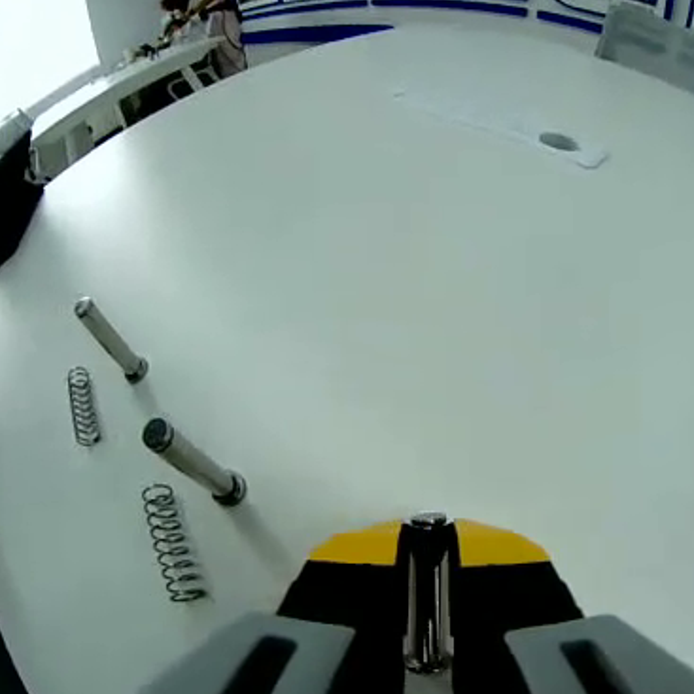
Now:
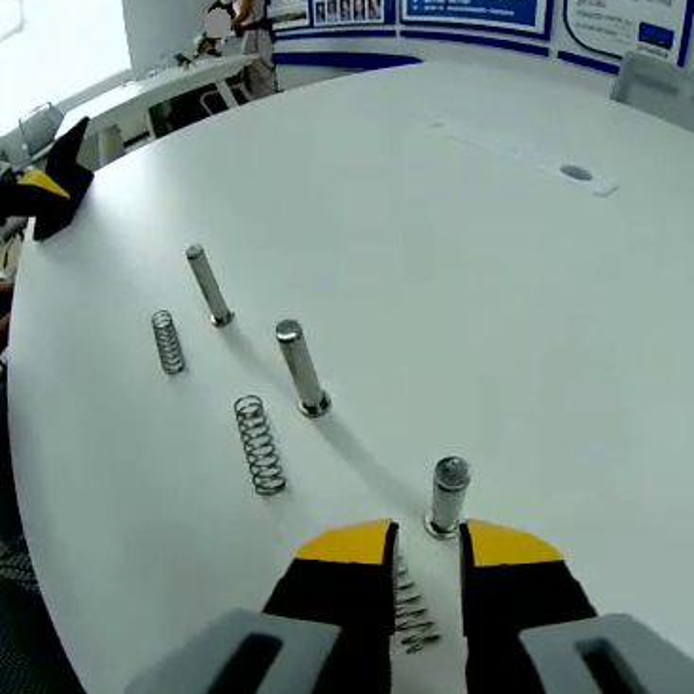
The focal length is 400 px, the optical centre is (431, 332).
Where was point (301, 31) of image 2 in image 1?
[270, 8]
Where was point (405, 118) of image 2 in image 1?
[361, 91]
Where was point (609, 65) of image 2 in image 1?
[592, 23]
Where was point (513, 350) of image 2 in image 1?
[472, 404]
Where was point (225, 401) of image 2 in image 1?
[140, 481]
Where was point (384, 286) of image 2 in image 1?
[312, 318]
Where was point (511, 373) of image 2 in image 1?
[468, 439]
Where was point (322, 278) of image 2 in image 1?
[241, 312]
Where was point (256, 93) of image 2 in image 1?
[224, 75]
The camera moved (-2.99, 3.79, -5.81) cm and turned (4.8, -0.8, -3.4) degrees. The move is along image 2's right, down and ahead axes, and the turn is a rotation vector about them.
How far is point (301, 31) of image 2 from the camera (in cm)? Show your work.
Same point in image 1: (270, 8)
Lens distortion: too large to triangulate
Estimated depth ≈ 285.1 cm
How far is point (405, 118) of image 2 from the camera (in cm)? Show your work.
Same point in image 1: (361, 91)
Lens distortion: too large to triangulate
Estimated depth ≈ 54.6 cm
